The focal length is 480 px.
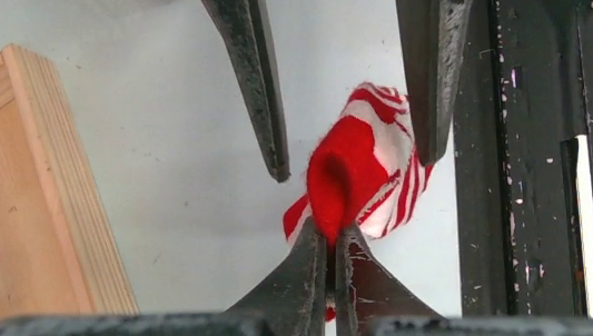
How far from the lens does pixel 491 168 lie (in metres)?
0.37

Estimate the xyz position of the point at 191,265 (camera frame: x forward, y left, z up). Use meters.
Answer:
(0.450, 0.095, -0.090)

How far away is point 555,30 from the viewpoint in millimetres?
362

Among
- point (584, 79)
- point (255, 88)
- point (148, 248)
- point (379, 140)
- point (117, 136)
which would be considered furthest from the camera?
point (117, 136)

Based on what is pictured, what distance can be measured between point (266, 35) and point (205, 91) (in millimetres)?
385

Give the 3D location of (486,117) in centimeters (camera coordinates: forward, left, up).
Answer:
(38.1, -15.7, 4.2)

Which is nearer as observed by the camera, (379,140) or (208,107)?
(379,140)

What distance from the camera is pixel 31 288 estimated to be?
506 mm

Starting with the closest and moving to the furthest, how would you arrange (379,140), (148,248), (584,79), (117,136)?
(379,140) < (584,79) < (148,248) < (117,136)

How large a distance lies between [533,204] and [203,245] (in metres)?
0.29

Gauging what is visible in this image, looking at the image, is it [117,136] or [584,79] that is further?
[117,136]

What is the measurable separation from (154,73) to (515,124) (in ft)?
1.16

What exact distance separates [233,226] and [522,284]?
0.25 metres

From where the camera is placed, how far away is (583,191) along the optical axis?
1.103ft

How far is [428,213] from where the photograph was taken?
38.1 cm

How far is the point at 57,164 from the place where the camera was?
1.553 feet

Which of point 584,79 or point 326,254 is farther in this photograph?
point 584,79

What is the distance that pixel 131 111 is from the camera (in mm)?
506

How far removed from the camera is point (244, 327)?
0.114ft

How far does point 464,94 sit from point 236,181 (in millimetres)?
217

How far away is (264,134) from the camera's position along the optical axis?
115mm

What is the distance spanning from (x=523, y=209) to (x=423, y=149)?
26.8 centimetres

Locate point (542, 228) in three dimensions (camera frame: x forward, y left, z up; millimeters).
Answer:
(344, -185, -46)
